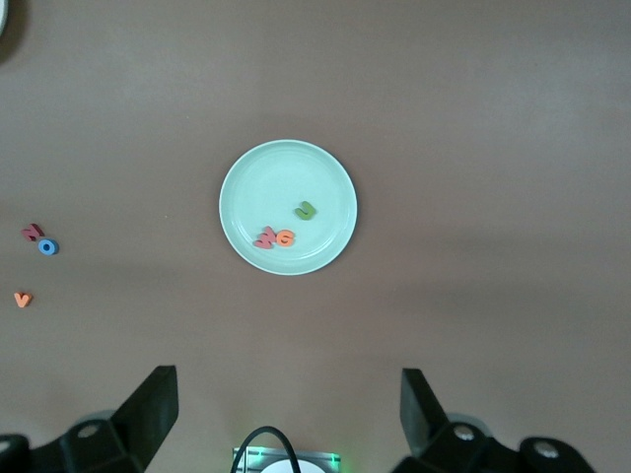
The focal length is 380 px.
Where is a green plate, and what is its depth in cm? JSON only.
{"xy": [259, 182], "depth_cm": 55.7}
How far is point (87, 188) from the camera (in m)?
0.571
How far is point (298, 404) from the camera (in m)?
0.660
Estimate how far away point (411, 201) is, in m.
0.565
